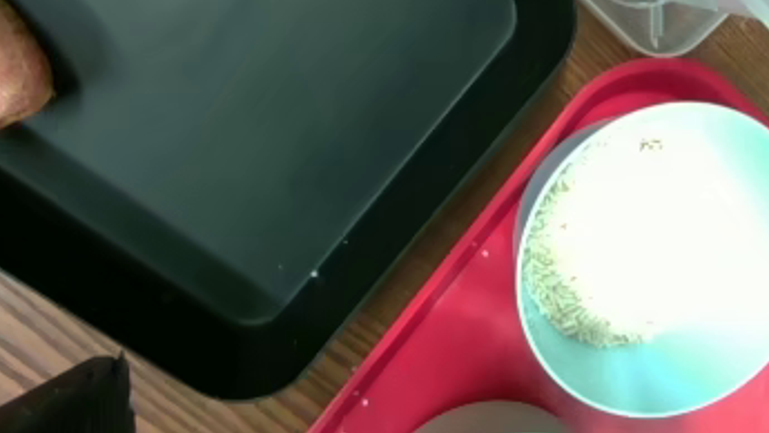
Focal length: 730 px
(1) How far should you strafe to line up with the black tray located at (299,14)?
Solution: left by 6.8 centimetres
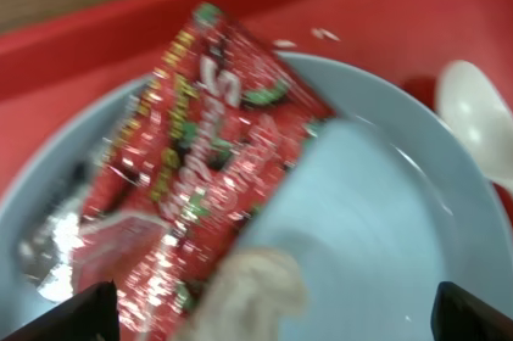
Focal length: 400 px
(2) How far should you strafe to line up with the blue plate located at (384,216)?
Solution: right by 4.3 centimetres
